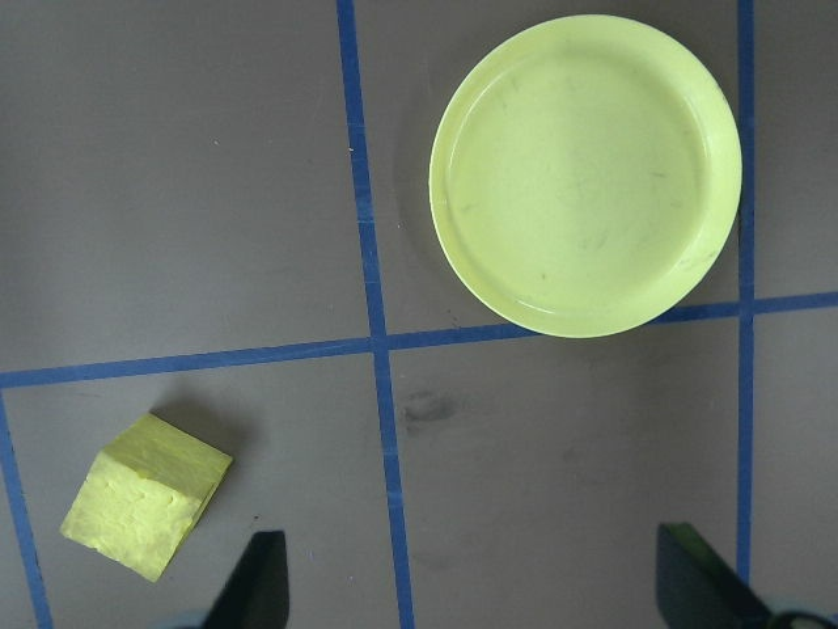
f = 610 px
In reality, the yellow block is 64 mm wide.
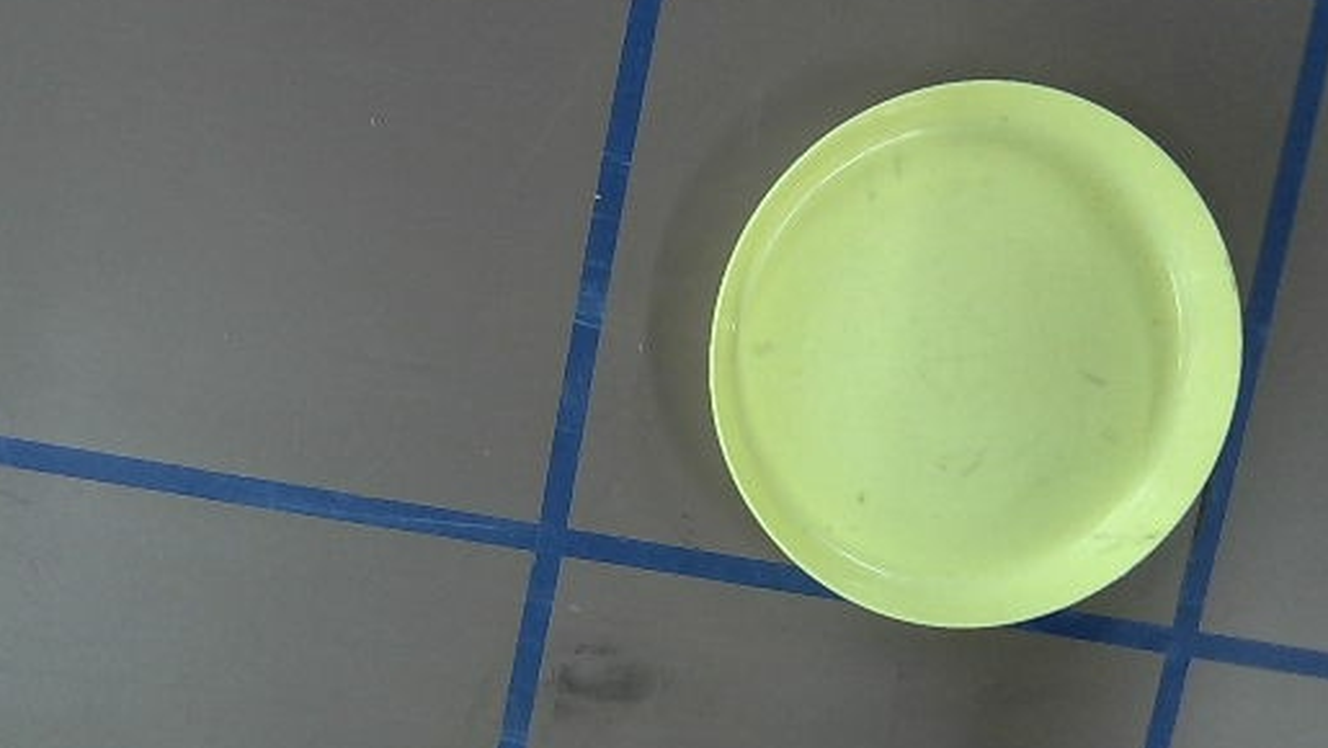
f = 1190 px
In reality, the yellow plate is 185 mm wide.
